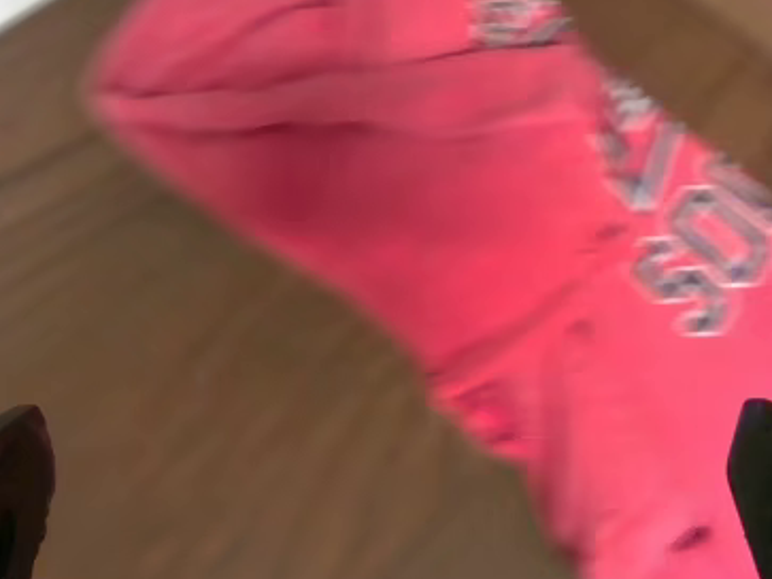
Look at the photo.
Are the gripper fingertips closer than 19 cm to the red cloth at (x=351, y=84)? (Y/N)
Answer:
N
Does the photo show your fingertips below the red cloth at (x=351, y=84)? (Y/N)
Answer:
Y
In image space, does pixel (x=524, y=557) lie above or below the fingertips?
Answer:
below
